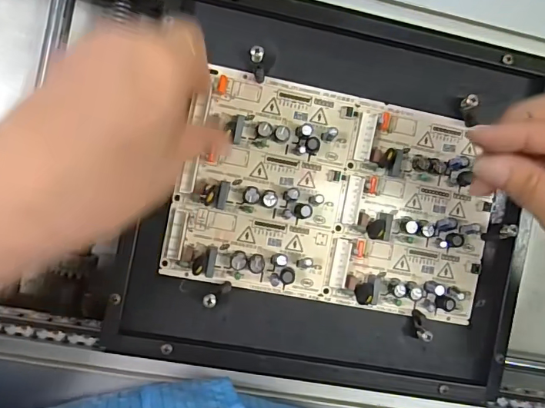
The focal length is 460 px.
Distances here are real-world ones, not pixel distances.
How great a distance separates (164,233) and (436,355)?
20.0 centimetres

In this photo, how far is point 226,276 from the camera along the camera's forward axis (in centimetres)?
29.9

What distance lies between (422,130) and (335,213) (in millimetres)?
82

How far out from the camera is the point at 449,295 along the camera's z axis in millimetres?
300

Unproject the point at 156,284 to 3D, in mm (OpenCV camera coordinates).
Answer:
(-73, 51, 297)

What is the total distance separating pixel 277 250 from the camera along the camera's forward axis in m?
0.301

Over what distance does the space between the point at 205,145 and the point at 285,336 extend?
0.462ft

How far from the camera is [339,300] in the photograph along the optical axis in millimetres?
305

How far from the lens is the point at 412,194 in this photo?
0.305 m

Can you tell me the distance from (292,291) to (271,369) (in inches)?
2.00

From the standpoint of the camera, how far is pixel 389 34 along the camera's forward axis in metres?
0.304

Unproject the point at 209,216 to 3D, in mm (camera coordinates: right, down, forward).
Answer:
(-40, 8, 299)

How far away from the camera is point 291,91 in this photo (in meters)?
0.298

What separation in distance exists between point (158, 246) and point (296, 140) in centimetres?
11.1

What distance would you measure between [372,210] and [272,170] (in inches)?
2.81

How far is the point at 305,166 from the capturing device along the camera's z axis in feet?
0.986

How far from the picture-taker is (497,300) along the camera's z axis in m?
0.305

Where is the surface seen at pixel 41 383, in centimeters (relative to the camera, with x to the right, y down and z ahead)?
(-13.5, 10.6, 28.0)
